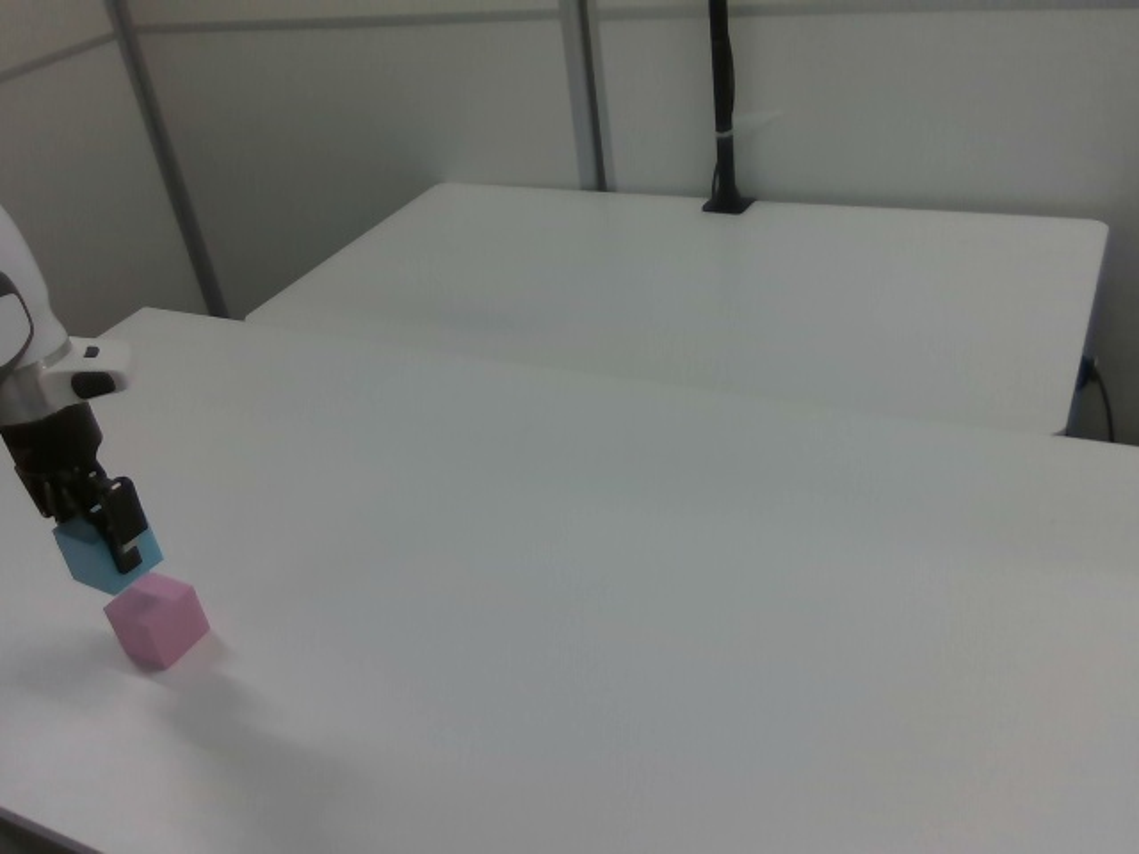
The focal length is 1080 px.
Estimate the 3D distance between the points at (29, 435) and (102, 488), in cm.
7.5
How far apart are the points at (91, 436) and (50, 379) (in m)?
0.07
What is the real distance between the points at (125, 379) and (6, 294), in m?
0.12
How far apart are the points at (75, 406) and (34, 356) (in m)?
0.07
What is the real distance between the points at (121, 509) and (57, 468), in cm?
6.3
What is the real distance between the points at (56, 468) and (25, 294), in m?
0.16
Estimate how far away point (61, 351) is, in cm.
90.5
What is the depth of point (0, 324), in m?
0.81
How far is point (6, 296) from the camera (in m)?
0.82
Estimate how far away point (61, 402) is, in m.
0.91
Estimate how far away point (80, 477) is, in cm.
94.7
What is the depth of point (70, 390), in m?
0.90
